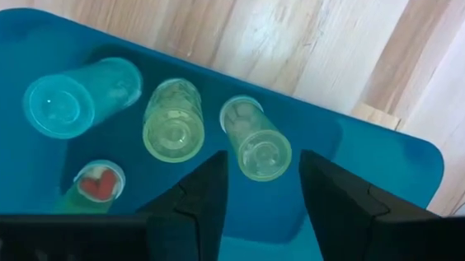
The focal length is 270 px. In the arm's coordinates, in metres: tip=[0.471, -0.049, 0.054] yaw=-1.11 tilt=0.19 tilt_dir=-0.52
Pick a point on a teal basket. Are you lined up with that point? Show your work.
Teal basket: at (370, 154)
Going straight down, the gripper lands at: (266, 160)
Error right in the image ≈ 0.077 m
Error up in the image ≈ -0.019 m, after correcting for the viewing angle (in raw pixels, the point is above the landing spot)
Image right, in the arm's axes = (cos(yaw), sin(yaw)) = (cos(-1.11), sin(-1.11)) = (0.445, -0.896)
Image up, in the arm's axes = (-sin(yaw), cos(yaw)) = (0.896, 0.445)
Move = error right * image right + error up * image up = 0.077 * (0.445, -0.896) + (-0.019) * (0.896, 0.445) = (0.017, -0.077) m
Goal = tip + move = (0.471, -0.049) + (0.017, -0.077) = (0.488, -0.126) m
Length of the move = sqrt(0.017^2 + (-0.077)^2) = 0.079 m
Lined up (within 0.02 m)? 0.079 >= 0.02, so no
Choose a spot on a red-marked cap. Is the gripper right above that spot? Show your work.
Red-marked cap: at (98, 183)
Going straight down, the gripper lands at: (266, 160)
Error right in the image ≈ -0.086 m
Error up in the image ≈ -0.033 m
Image right, in the arm's axes = (cos(yaw), sin(yaw)) = (cos(-1.11), sin(-1.11)) = (0.445, -0.896)
Image up, in the arm's axes = (-sin(yaw), cos(yaw)) = (0.896, 0.445)
Move = error right * image right + error up * image up = -0.086 * (0.445, -0.896) + (-0.033) * (0.896, 0.445) = (-0.068, 0.062) m
Goal = tip + move = (0.471, -0.049) + (-0.068, 0.062) = (0.403, 0.013) m
Length of the move = sqrt((-0.068)^2 + 0.062^2) = 0.092 m
Lined up (within 0.02 m)? 0.092 >= 0.02, so no
